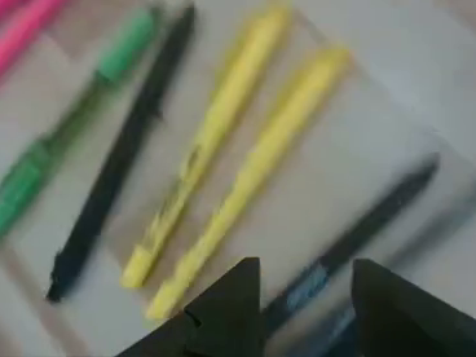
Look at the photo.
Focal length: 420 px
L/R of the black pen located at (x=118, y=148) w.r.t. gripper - Left.
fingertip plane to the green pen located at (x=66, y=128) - 0.091 meters.
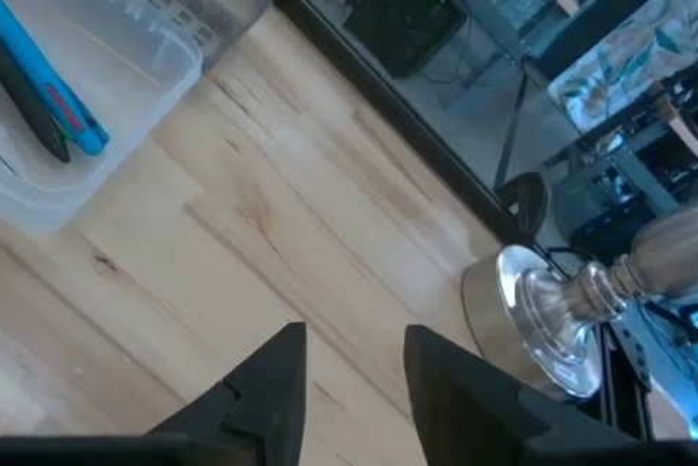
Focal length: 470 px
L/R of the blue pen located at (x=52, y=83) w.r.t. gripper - Left.
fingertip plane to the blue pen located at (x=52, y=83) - 0.124 meters.
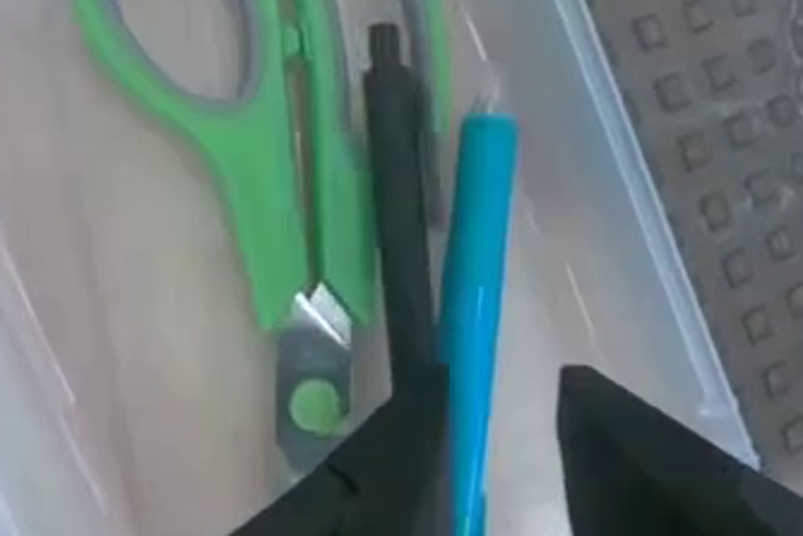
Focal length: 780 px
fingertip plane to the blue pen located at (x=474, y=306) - 0.056 meters.
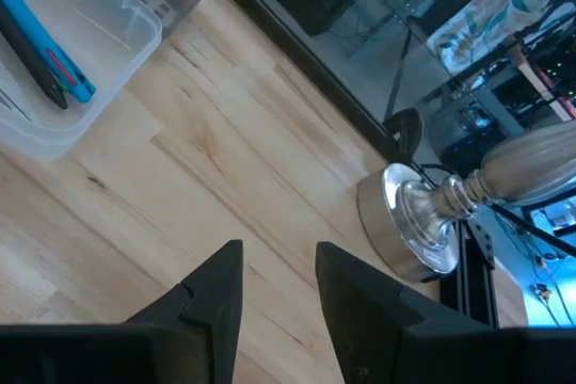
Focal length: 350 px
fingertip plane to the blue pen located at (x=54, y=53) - 0.128 meters.
